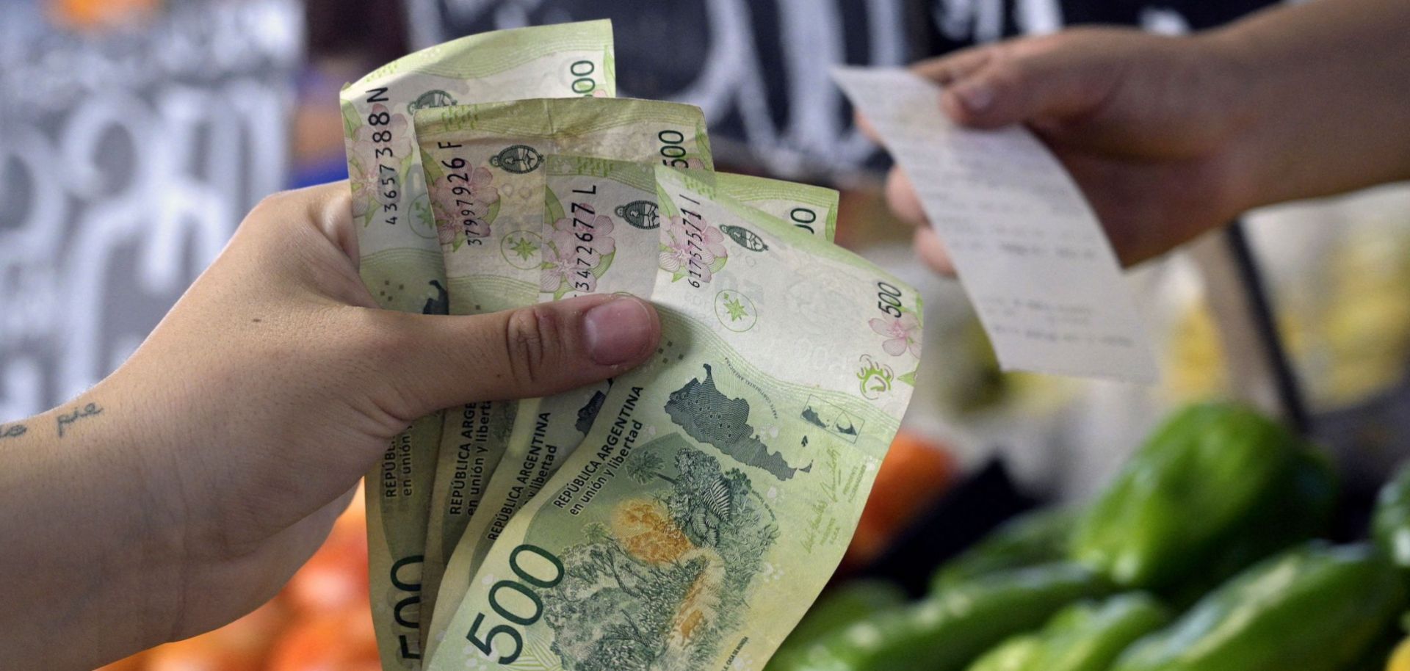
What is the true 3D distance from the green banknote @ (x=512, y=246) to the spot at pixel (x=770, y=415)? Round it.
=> 7cm
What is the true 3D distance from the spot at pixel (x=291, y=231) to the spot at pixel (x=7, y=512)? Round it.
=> 9cm
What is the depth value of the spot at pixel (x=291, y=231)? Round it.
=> 36cm
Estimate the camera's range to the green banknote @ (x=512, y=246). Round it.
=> 34cm
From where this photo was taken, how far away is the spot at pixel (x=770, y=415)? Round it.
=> 33cm
